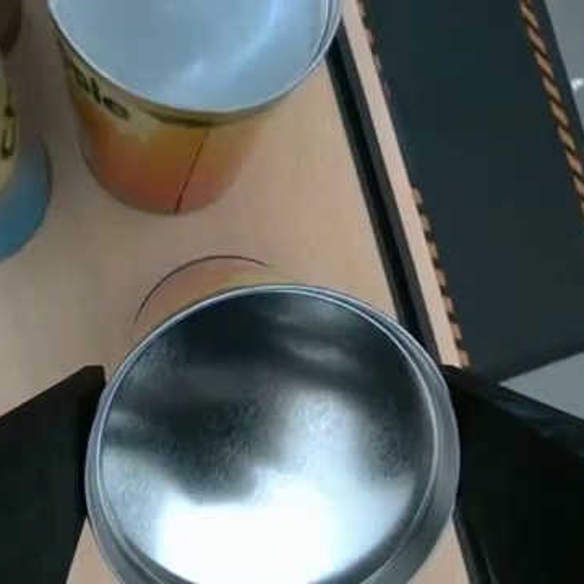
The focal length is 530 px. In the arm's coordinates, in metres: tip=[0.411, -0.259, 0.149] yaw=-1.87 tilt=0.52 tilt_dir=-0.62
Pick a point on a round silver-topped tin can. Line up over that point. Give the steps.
Round silver-topped tin can: at (268, 430)
Spot straight below the gripper: (278, 382)
Error right in the image ≈ -0.007 m
Error up in the image ≈ -0.008 m
Image right, in the arm's axes = (cos(yaw), sin(yaw)) = (cos(-1.87), sin(-1.87)) = (-0.295, -0.956)
Image up, in the arm's axes = (-sin(yaw), cos(yaw)) = (0.956, -0.295)
Move = error right * image right + error up * image up = -0.007 * (-0.295, -0.956) + (-0.008) * (0.956, -0.295) = (-0.006, 0.009) m
New position = tip + move = (0.411, -0.259) + (-0.006, 0.009) = (0.405, -0.250) m
Length of the move = sqrt((-0.006)^2 + 0.009^2) = 0.011 m
Lined up before moving (within 0.02 m)? 0.011 < 0.02, so yes
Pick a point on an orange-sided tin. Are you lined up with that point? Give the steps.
Orange-sided tin: at (180, 73)
Spot straight below the gripper: (278, 382)
Error right in the image ≈ -0.022 m
Error up in the image ≈ 0.063 m
Image right, in the arm's axes = (cos(yaw), sin(yaw)) = (cos(-1.87), sin(-1.87)) = (-0.295, -0.956)
Image up, in the arm's axes = (-sin(yaw), cos(yaw)) = (0.956, -0.295)
Move = error right * image right + error up * image up = -0.022 * (-0.295, -0.956) + 0.063 * (0.956, -0.295) = (0.067, 0.002) m
New position = tip + move = (0.411, -0.259) + (0.067, 0.002) = (0.478, -0.257) m
Length of the move = sqrt(0.067^2 + 0.002^2) = 0.067 m
Lined up (within 0.02 m)? 0.067 >= 0.02, so no
